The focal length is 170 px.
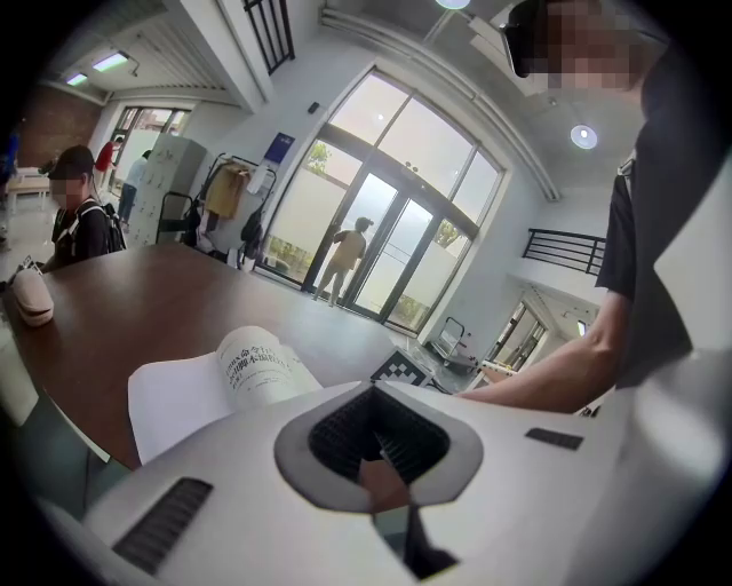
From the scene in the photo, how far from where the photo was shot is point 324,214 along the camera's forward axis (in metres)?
2.663

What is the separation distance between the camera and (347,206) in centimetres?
267.5

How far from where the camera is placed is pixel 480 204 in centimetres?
312.1

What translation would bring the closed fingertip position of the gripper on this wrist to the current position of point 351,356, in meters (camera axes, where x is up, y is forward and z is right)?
(-0.153, 0.452, -0.074)

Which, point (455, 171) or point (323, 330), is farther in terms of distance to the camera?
point (455, 171)

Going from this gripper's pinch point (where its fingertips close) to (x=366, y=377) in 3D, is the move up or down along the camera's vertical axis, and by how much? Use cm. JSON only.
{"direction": "down", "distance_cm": 19.7}

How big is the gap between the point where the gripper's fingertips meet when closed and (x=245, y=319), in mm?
495

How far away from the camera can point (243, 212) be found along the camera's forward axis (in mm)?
2108

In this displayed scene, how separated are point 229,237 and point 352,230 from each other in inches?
78.72

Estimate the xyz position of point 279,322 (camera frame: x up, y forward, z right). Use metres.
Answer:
(-0.088, 0.524, -0.299)

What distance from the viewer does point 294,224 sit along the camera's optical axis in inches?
103.41

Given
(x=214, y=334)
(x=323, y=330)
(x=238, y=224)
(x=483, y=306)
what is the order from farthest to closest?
(x=483, y=306), (x=238, y=224), (x=323, y=330), (x=214, y=334)

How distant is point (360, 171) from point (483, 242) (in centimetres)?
267.4

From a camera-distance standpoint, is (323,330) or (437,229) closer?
(323,330)

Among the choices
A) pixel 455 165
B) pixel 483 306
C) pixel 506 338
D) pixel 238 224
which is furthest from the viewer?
pixel 506 338

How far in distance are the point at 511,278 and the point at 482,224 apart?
153.4 cm

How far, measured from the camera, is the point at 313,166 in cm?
237.3

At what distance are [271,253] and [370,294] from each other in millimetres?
1929

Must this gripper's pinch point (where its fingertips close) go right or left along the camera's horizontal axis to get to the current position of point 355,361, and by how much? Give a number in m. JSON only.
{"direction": "left", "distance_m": 0.061}

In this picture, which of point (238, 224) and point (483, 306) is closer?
point (238, 224)

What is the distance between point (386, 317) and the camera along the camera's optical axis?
3.431 meters

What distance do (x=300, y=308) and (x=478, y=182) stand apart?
166.51 inches

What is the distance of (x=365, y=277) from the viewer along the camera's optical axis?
3.125 meters

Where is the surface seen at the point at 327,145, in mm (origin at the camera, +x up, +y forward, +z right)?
(2468, 2289, -720)

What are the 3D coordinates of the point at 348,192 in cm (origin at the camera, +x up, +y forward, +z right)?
(169.3, 260.2, -38.1)

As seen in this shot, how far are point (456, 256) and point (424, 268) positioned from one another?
0.793 meters

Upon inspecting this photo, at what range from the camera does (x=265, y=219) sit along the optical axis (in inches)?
89.20
